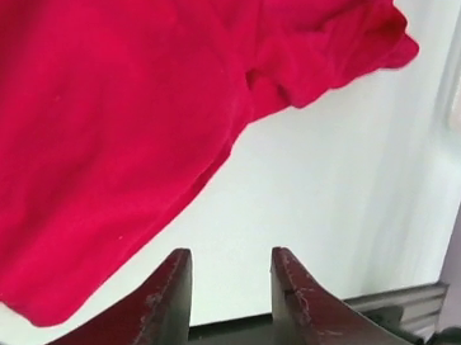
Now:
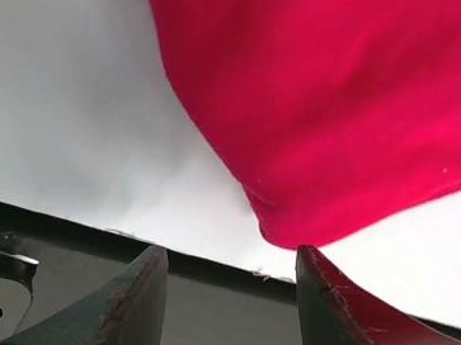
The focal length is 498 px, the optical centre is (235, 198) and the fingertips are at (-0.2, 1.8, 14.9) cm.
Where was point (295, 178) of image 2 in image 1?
[26, 282]
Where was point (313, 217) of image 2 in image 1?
[52, 299]
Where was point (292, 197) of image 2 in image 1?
[32, 293]
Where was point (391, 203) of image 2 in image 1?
[101, 269]
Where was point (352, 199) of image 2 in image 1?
[73, 277]
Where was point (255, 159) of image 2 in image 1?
out of view
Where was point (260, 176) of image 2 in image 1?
[1, 291]
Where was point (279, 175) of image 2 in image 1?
[13, 285]
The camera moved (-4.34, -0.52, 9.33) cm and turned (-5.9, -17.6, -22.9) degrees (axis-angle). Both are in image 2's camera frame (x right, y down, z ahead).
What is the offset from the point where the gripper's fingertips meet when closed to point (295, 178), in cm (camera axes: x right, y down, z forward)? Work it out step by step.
In image 1: (26, 282)
Lens distortion: small
With the camera's turn undone = (26, 282) rotated by (5.9, 17.6, 22.9) degrees = (182, 175)
Disparity in x = 182 - 295 = -113 px
Pixels from centre = 182 - 235 = -53 px
Depth = (focal length * move right - pixels from centre * move ahead) / disparity = (498 * (-4.34) - (-53) * 9.33) / (-113) = (-2161.32 - (-494.49)) / (-113) = -1666.83 / (-113) = 14.8 cm
Right of the camera = (x - centre x) * depth / focal length = (295 - 235) * 14.8 / 498 = 1.8 cm
Down from the camera = (y - centre y) * depth / focal length = (178 - 198) * 14.8 / 498 = -0.6 cm
Offset = (right, down, depth) - fingertips = (1.8, -0.6, 14.8) - (-0.2, 1.8, 14.9) = (2.0, -2.4, -0.1) cm
If I closed now, would that point be between the fingertips? no
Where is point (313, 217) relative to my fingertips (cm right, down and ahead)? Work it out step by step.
In image 1: (52, 299)
Lens distortion: small
With the camera's turn undone = (52, 299) rotated by (5.9, 17.6, 22.9) degrees = (197, 199)
Disparity in x = 197 - 313 = -116 px
Pixels from centre = 197 - 235 = -38 px
Depth = (focal length * move right - pixels from centre * move ahead) / disparity = (498 * (-4.34) - (-38) * 9.33) / (-116) = (-2161.32 - (-354.54)) / (-116) = -1806.78 / (-116) = 15.6 cm
Right of the camera = (x - centre x) * depth / focal length = (313 - 235) * 15.6 / 498 = 2.4 cm
Down from the camera = (y - centre y) * depth / focal length = (217 - 198) * 15.6 / 498 = 0.6 cm
Offset = (right, down, depth) - fingertips = (2.4, 0.6, 15.6) - (-0.2, 1.8, 14.9) = (2.6, -1.2, 0.7) cm
If I closed now, would that point be between the fingertips? maybe
